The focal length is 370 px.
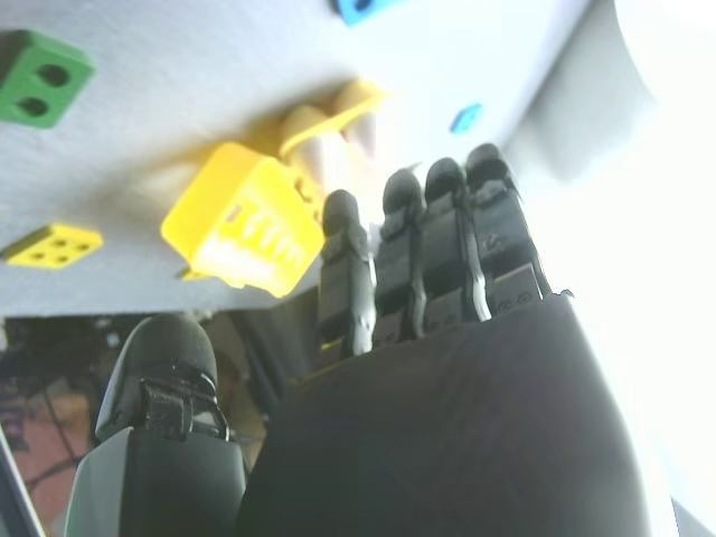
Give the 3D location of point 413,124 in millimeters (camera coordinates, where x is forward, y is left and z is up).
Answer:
(358, -30, 156)

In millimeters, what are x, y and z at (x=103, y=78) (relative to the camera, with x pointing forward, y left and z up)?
(163, 127, 94)

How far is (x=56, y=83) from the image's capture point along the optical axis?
14.7 cm

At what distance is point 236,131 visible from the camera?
0.789 ft

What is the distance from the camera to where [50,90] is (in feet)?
0.483

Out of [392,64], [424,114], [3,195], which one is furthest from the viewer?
[424,114]

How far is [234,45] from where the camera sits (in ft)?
0.604

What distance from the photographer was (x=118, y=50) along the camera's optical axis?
156mm

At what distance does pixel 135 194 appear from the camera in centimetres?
24.4

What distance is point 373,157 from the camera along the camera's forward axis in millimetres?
258

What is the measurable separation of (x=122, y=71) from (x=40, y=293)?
8.70 inches

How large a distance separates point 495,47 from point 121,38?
0.919ft

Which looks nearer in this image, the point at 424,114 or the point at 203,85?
the point at 203,85

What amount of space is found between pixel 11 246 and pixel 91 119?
11.8 centimetres

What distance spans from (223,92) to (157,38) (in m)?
0.047

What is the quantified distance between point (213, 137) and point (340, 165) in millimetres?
82

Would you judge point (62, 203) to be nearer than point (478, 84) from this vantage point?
Yes

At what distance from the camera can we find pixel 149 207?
0.263m

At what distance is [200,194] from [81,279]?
154 mm

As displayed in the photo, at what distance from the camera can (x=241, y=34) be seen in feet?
0.594

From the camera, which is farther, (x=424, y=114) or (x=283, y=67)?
(x=424, y=114)

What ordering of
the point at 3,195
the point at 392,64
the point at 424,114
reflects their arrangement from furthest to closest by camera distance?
the point at 424,114, the point at 392,64, the point at 3,195

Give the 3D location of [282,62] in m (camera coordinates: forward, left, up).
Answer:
(0.210, 0.057, 0.128)
